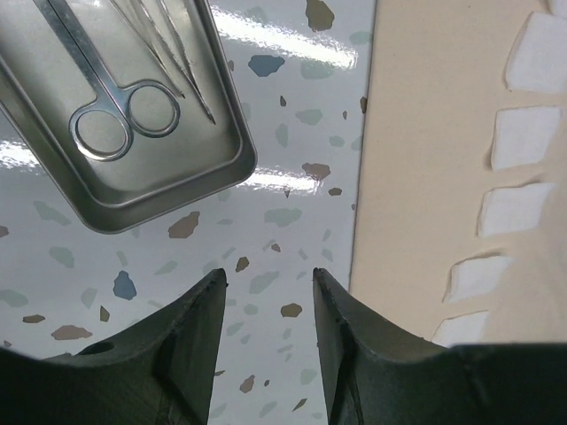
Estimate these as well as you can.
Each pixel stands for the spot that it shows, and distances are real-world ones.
The distance separating the spot at <154, 116> and the spot at <398, 119> is roughly 0.150 m.
distance from the silver tin at <133, 190> to the spot at <204, 75> is roughly 0.072 m
The distance between the camera and the silver tin at <133, 190> comes out to 0.186 m.
From where the picture was taken, the spot at <465, 158> is about 0.263 m away.
The spot at <380, 179> is at a depth of 0.243 m.
